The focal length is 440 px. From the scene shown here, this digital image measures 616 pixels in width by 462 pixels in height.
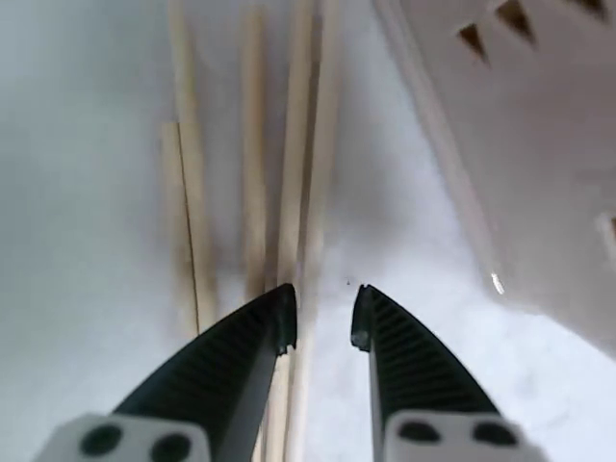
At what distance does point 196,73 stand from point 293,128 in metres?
0.032

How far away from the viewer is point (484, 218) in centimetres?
14.1

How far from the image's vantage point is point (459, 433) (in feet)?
0.245

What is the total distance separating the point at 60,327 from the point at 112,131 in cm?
6.3

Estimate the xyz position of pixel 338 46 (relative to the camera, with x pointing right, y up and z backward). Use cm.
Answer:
(1.1, 5.3, -13.1)

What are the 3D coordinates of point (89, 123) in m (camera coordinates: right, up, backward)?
(-0.062, 0.029, -0.127)

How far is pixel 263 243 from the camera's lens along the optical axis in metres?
0.138

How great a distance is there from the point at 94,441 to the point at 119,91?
93mm

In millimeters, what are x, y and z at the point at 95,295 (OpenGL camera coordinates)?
(-64, -22, -136)

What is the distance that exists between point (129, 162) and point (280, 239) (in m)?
0.051

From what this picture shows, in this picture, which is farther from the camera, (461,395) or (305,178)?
(305,178)

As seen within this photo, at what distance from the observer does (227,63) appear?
129 millimetres

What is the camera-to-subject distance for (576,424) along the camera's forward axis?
0.161m

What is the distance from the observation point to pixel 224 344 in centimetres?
10.6

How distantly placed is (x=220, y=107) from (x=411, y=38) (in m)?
0.060

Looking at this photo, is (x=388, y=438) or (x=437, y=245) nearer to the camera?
(x=388, y=438)

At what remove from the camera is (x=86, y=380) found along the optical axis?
0.140m

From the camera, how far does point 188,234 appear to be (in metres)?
0.136

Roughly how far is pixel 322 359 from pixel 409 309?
0.034 meters

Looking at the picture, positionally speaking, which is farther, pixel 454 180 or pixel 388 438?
pixel 454 180

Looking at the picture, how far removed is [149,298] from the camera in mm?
138
